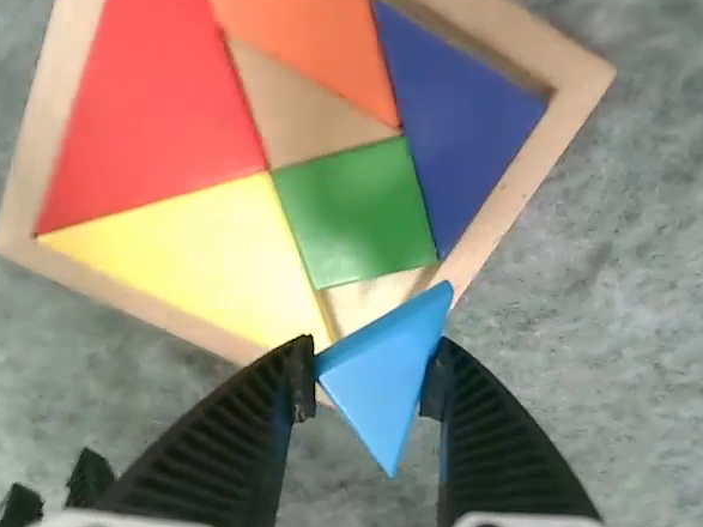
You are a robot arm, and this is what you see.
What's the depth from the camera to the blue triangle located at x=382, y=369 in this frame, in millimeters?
About 115 millimeters.
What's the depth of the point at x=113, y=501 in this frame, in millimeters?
About 79 millimeters.
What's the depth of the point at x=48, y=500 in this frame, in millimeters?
About 219 millimeters.
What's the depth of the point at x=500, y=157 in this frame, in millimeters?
About 137 millimeters.
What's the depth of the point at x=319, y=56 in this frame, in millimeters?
About 131 millimeters.
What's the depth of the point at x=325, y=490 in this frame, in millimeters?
About 204 millimeters.
